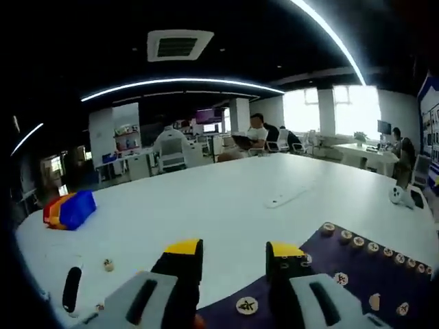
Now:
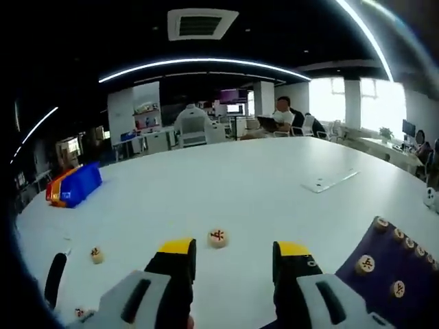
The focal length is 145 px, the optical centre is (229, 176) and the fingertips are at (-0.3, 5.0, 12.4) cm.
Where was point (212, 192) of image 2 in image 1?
[192, 213]
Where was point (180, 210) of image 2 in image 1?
[168, 227]
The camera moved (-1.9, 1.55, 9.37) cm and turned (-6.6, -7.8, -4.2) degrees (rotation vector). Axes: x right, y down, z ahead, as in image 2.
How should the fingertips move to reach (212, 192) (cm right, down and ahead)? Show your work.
Same point in image 1: (192, 213)
Lens distortion: small
Corrected for the turn = (192, 213) rotated by (6.6, 7.8, 4.2) degrees = (211, 193)
Shift in x = 211 − 212 = -1 px, too small to triangulate
Depth by eye ≈ 29.3 cm
Right of the camera ≈ -3.6 cm
Down from the camera ≈ 3.3 cm
Offset = (right, down, depth) − fingertips = (-3.6, 3.3, 29.3) − (-0.3, 5.0, 12.4) = (-3.3, -1.7, 16.9) cm
Between the fingers? no
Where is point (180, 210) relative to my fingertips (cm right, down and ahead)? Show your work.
Same point in image 1: (168, 227)
Lens distortion: too large to triangulate
Depth by eye ≈ 24.1 cm
Right of the camera ≈ -8.8 cm
Down from the camera ≈ 5.9 cm
Offset = (right, down, depth) − fingertips = (-8.8, 5.9, 24.1) − (-0.3, 5.0, 12.4) = (-8.5, 0.9, 11.7) cm
Between the fingers? no
